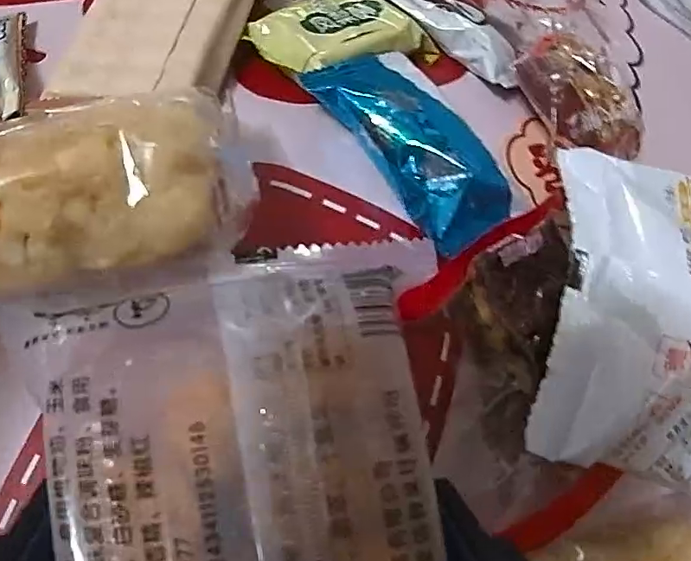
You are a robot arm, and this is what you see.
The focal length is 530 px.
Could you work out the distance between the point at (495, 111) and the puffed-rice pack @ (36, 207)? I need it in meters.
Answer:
~0.170 meters.
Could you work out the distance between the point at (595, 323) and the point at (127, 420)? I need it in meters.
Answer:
~0.108 meters.
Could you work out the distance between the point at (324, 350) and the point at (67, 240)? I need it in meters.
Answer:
~0.058 meters.
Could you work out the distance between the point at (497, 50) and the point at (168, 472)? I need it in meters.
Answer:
~0.198 meters.
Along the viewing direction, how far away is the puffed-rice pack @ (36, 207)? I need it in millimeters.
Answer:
~96 millimeters.
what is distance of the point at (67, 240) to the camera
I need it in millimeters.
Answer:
~99 millimeters.
